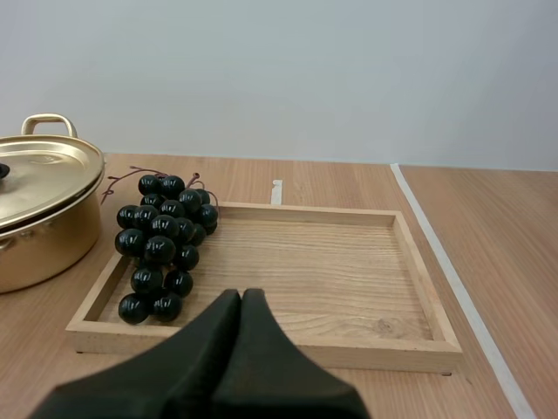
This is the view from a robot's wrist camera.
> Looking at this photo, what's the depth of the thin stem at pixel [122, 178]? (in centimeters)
42.8 cm
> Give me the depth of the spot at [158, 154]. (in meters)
0.483 m
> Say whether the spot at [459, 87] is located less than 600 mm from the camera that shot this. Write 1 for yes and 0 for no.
1
